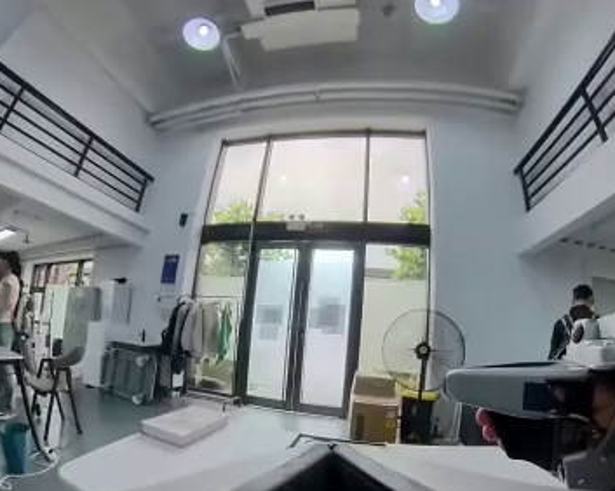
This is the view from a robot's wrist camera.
<question>Compute the depth of the spot at pixel (209, 168) in camera coordinates. A rough figure will do.</question>
<answer>4.6 m</answer>
<question>Checking: how far is the spot at pixel (349, 82) from my camera right now? A rough figure will do.</question>
<answer>4.0 m</answer>
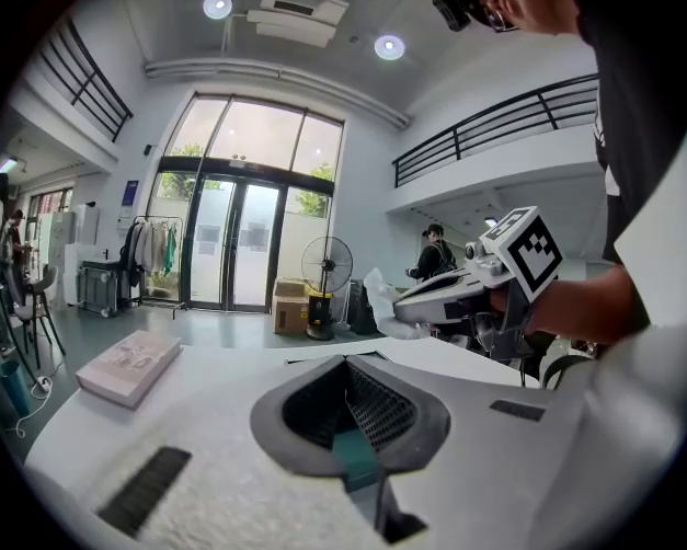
<question>Compute the depth of the spot at pixel (293, 146) in camera coordinates. A rough figure will do.</question>
<answer>2.8 m</answer>
<question>Checking: how far is the spot at pixel (385, 242) from my camera right now? A rough figure will do.</question>
<answer>3.7 m</answer>
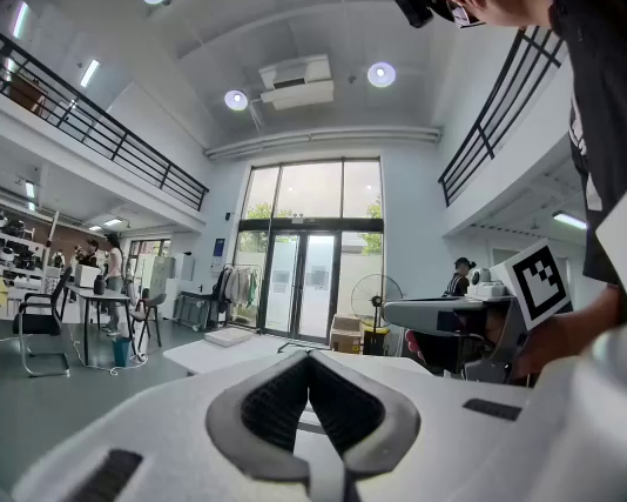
<question>Compute the depth of the spot at pixel (237, 199) in camera coordinates. A rough figure will do.</question>
<answer>4.3 m</answer>
<question>Checking: how far is the spot at pixel (415, 156) from my camera right now? A rough figure will do.</question>
<answer>3.8 m</answer>
